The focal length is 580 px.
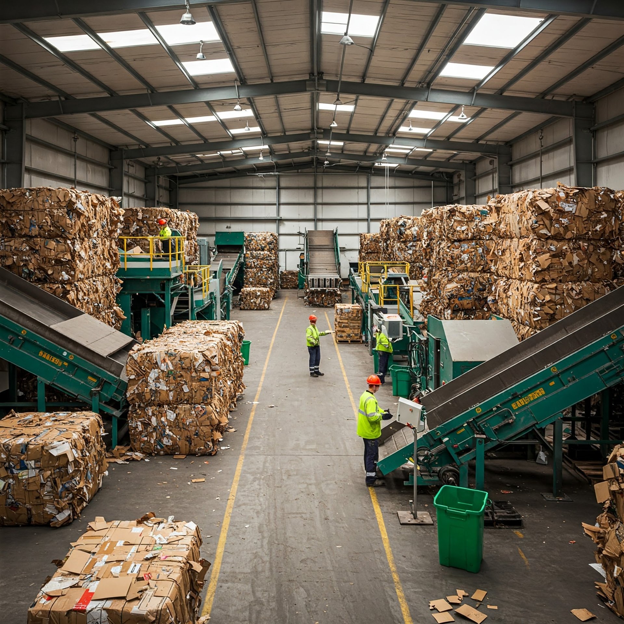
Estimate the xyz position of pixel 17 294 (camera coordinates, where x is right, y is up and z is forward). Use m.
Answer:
(-5.43, 0.32, 10.75)

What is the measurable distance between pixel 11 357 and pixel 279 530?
5341 millimetres

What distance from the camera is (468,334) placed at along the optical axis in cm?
977

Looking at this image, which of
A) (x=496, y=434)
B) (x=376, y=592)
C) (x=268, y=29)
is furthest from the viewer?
(x=268, y=29)

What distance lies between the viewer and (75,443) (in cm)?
748

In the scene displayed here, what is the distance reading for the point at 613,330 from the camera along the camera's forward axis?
24.1 ft

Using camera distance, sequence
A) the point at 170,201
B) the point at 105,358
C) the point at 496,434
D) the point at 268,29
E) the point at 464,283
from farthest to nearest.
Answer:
the point at 170,201 → the point at 268,29 → the point at 464,283 → the point at 105,358 → the point at 496,434

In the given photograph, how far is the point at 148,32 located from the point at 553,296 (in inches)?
450

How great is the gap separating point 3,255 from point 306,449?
21.8 ft

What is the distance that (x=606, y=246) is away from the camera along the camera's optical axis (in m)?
9.29

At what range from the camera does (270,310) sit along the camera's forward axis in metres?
30.3

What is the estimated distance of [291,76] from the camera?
19578mm

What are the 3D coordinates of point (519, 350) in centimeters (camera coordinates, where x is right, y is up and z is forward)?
(320, -60, 902)

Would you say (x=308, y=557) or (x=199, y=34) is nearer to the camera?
(x=308, y=557)

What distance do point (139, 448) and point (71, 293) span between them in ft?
11.0

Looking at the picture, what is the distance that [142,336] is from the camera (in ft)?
52.0

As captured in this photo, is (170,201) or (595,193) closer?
(595,193)

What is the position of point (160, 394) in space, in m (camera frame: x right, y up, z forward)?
(-2.48, -1.35, 9.58)

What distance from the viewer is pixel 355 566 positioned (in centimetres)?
643

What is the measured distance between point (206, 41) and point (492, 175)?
1894 cm

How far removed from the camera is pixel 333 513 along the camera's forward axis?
780 centimetres

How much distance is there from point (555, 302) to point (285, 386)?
7.41m

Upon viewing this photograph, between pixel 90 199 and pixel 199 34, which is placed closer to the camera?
pixel 90 199
